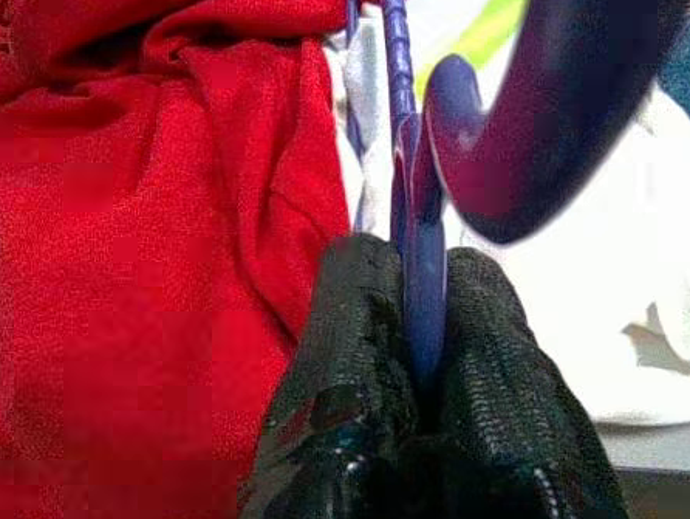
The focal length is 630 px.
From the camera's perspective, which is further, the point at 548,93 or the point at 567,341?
the point at 567,341

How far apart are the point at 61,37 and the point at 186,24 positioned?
4.0 cm

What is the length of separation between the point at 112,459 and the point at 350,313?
0.092 meters

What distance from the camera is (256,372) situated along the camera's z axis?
0.479 ft

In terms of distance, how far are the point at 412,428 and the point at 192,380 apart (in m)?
0.086

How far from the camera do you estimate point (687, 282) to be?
5.91 inches

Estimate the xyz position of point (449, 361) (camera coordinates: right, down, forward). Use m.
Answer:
(0.011, 0.011, 0.069)

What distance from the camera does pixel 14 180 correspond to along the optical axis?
0.579 ft

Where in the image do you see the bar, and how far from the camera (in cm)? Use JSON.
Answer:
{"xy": [392, 50], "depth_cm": 12.2}

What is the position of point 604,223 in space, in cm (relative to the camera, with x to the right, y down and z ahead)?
(6.6, -0.9, 16.0)

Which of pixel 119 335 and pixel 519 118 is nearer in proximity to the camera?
pixel 519 118

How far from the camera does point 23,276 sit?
0.489 feet

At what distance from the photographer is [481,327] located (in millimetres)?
70

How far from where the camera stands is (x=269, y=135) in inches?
7.33

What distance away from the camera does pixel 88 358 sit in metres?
0.140

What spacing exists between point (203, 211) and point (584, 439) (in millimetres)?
129

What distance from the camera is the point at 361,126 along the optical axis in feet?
0.606

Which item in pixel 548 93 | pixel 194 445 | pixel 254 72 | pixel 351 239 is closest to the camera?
pixel 548 93
